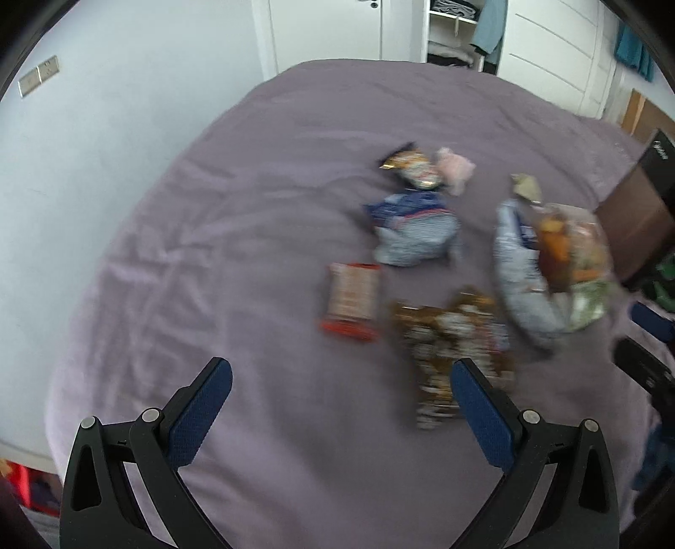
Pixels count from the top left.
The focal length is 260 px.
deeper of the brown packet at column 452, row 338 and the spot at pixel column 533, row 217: The spot at pixel column 533, row 217
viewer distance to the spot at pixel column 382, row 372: 0.15 m
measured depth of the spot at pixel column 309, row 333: 0.17 m
